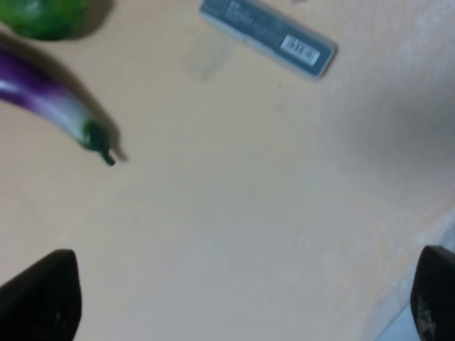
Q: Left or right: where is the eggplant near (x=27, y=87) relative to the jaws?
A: left
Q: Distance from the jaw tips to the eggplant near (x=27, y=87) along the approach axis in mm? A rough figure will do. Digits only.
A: 270
